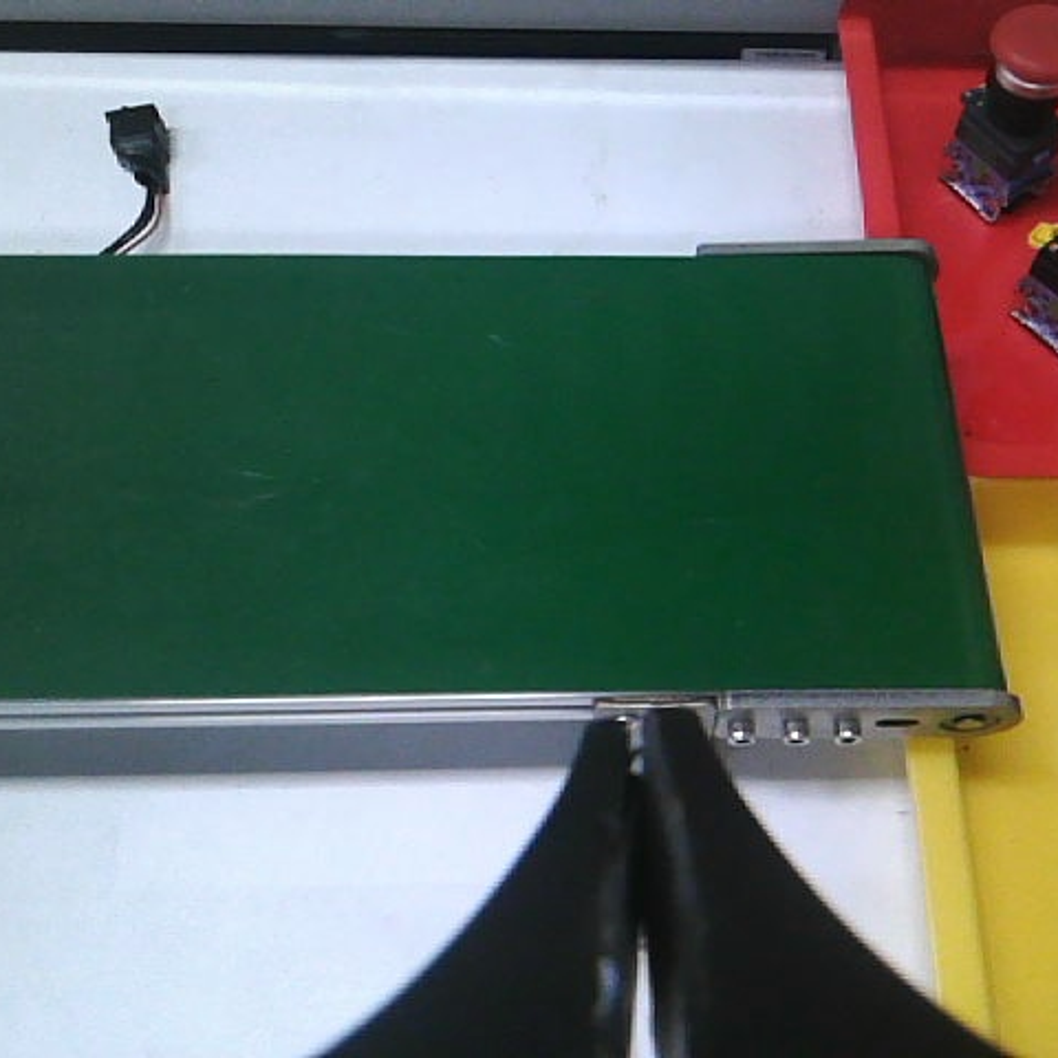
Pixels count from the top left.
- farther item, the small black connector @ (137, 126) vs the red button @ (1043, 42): The small black connector.
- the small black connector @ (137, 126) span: 3.6cm.
